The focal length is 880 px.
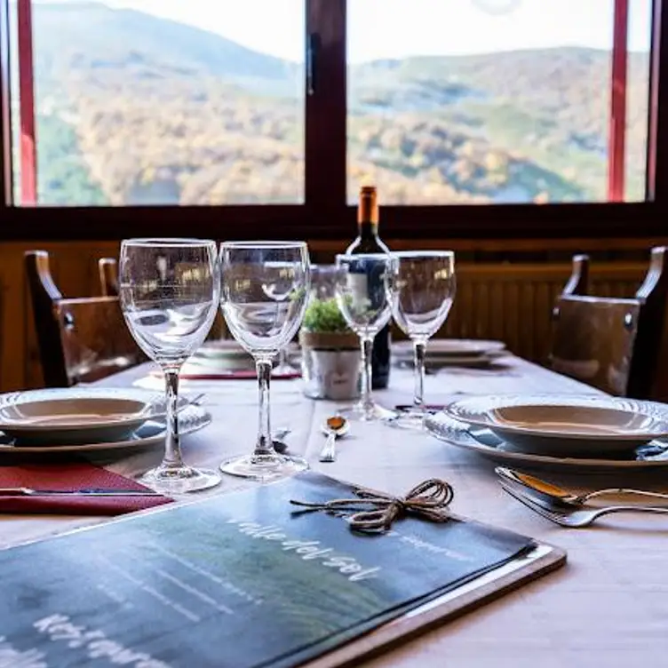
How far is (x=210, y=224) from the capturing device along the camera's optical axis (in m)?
2.56

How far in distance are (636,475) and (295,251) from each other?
331 mm

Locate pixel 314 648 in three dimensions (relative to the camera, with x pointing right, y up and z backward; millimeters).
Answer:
(-8, -131, -366)

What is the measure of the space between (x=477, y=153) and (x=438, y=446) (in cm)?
199

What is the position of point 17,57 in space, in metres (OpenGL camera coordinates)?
(-0.96, 0.84, -2.67)

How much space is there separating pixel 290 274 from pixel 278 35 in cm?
207

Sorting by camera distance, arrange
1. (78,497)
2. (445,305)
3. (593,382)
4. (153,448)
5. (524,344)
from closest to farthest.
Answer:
(78,497) < (153,448) < (445,305) < (593,382) < (524,344)

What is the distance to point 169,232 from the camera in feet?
8.40

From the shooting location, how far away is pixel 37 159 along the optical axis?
2713mm

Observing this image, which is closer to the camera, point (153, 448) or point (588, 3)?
point (153, 448)

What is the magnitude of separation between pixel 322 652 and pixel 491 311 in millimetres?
2204

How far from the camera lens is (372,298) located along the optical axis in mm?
1035

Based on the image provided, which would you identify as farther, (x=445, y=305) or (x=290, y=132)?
(x=290, y=132)

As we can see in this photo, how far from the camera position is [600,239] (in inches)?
99.4

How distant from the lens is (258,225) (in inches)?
101

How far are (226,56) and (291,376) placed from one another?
1.62 meters

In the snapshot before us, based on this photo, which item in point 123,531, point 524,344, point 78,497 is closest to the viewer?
point 123,531

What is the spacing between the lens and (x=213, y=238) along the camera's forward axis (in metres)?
2.57

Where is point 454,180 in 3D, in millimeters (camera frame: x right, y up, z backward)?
(365, 464, -2654)

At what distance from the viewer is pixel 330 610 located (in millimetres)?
402

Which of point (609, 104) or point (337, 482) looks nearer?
point (337, 482)

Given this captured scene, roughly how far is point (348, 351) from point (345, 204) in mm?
1459

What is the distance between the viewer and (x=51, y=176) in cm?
272
